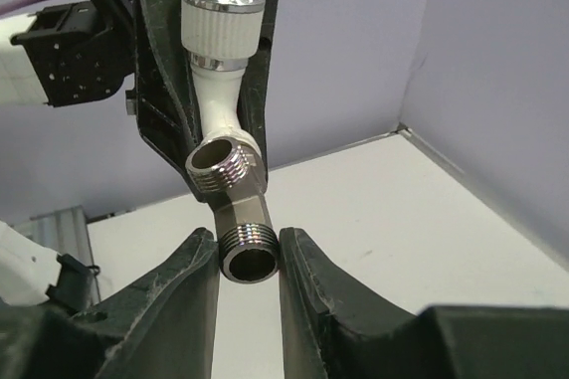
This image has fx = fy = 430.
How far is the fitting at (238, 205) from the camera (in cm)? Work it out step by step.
True size: about 5.5 cm
Endpoints: (215, 138), (264, 280)
Size in the image = sqrt((264 - 215)^2 + (280 - 138)^2) = 150 px
Depth = focal length * true size / size in the image = 430 * 5.5 / 150 = 15.8 cm
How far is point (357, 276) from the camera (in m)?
0.689
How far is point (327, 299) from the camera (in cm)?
8.1
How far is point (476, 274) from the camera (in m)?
0.688
